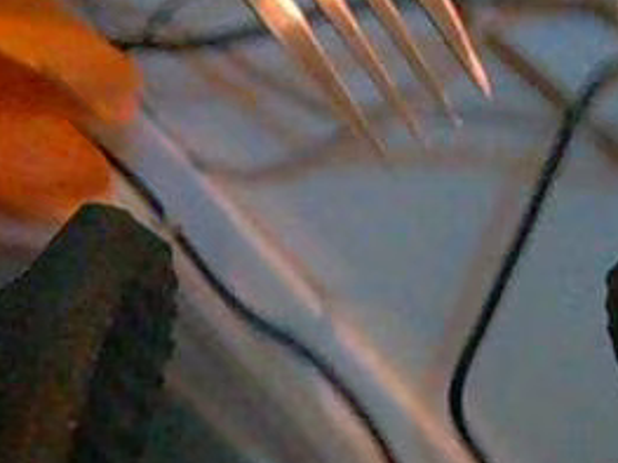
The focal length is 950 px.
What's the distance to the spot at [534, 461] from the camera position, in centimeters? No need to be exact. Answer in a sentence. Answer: From where the picture was taken, the spot at [534, 461] is about 46cm away.
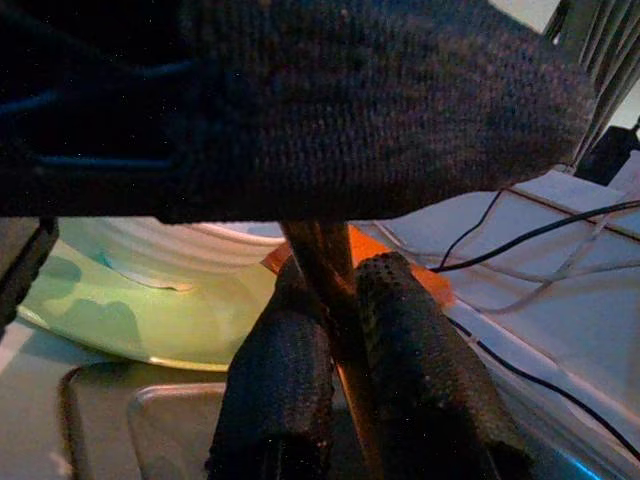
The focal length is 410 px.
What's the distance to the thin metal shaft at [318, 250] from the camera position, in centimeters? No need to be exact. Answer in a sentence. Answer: From where the picture was taken, the thin metal shaft at [318, 250] is about 8cm away.
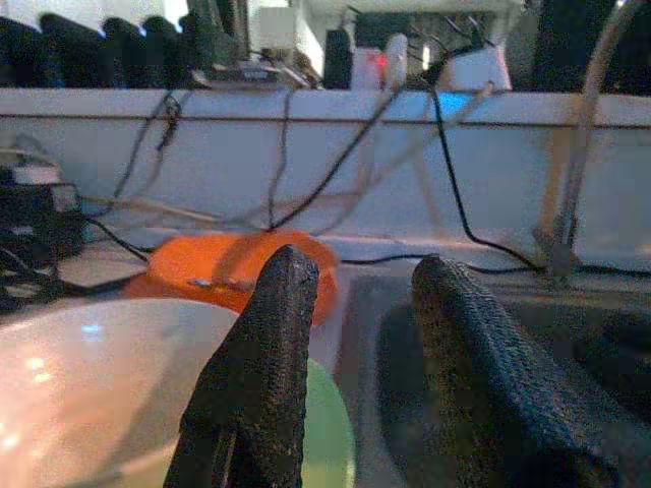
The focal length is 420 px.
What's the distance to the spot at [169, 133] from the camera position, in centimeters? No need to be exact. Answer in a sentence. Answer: From where the picture was taken, the spot at [169, 133] is about 53cm away.
